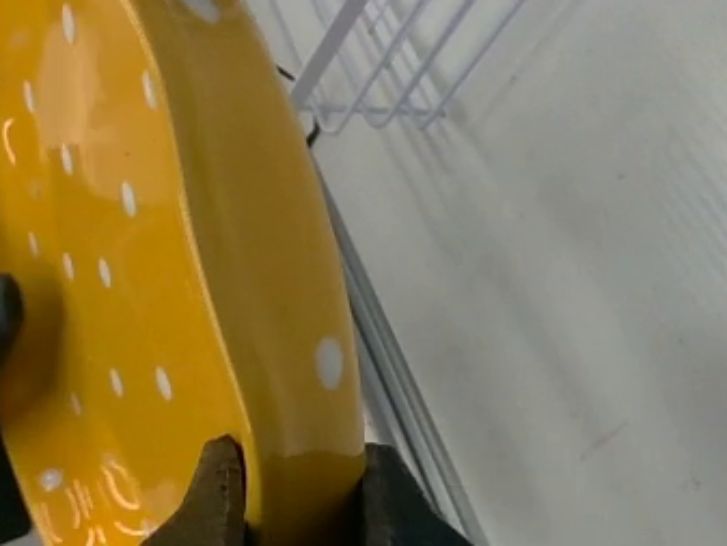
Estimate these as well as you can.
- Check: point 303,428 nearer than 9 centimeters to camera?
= nope
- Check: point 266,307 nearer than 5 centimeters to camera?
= nope
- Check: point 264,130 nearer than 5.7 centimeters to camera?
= nope
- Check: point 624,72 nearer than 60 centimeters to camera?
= yep
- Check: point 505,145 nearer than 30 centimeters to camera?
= nope
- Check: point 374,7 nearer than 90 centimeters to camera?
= yep
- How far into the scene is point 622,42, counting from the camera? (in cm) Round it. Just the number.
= 38
